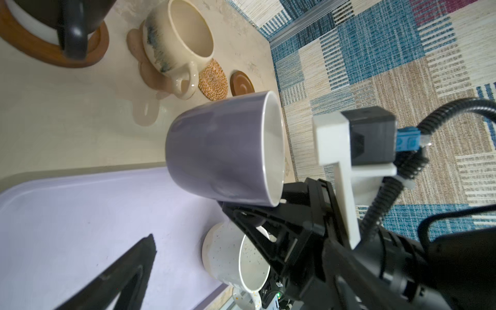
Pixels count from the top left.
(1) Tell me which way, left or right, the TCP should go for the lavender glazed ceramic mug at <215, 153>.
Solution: Left
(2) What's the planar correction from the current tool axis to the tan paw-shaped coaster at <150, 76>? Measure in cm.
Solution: Left 14.3 cm, up 6.0 cm
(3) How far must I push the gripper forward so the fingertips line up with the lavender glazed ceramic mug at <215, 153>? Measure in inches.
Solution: Approximately 1.9 in
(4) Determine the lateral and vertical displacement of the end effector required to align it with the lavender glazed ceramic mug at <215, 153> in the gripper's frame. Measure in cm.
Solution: Left 1.5 cm, up 3.0 cm
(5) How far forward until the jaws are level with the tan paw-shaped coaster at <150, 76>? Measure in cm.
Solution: Approximately 25.2 cm
